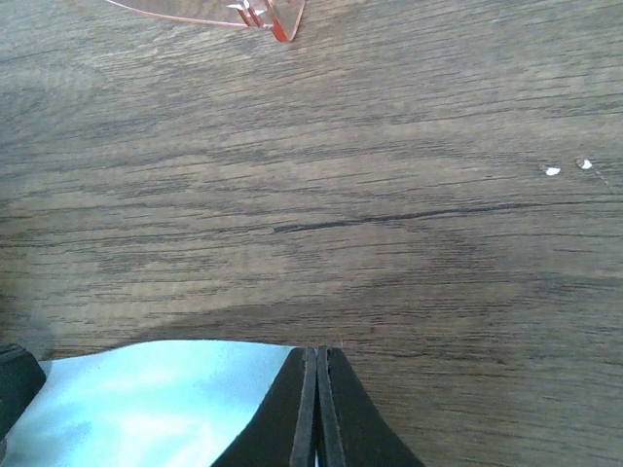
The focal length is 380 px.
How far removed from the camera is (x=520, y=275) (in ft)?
0.329

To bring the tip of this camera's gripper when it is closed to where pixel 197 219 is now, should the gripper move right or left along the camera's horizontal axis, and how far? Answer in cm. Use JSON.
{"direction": "left", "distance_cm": 4.2}

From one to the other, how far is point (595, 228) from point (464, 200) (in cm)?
3.3

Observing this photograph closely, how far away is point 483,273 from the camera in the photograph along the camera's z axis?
10.3cm

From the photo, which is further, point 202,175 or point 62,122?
point 62,122

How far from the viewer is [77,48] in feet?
0.582

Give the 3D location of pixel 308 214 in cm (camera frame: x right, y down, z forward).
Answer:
(0.0, -0.6, 12.3)

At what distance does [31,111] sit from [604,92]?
0.741 feet

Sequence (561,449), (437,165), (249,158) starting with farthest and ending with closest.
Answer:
(249,158) > (437,165) > (561,449)

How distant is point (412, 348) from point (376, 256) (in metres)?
0.028

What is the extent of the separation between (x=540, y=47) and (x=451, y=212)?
57mm

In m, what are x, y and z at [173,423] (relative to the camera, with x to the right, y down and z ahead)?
(-0.041, 0.057, 0.113)

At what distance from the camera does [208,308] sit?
0.126 meters

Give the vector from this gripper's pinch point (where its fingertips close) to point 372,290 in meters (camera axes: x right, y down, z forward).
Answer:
(0.017, -0.018, 0.016)

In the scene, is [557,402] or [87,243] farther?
[87,243]

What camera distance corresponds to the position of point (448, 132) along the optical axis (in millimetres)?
115

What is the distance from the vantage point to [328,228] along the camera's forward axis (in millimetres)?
120

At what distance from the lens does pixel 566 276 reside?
97 mm

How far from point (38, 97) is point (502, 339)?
216 millimetres

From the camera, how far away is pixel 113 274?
0.463 ft

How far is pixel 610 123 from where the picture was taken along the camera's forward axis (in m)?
0.102

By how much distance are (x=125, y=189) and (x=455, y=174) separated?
12.1 cm

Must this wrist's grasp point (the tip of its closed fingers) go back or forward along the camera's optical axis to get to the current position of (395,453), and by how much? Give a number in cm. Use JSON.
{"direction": "back", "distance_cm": 4.3}

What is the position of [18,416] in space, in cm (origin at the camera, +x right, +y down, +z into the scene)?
(-10.0, 6.3, 13.0)

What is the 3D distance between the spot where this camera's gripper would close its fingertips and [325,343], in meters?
0.017

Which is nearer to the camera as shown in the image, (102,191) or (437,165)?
(437,165)

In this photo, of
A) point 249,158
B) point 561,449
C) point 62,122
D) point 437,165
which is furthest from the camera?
point 62,122
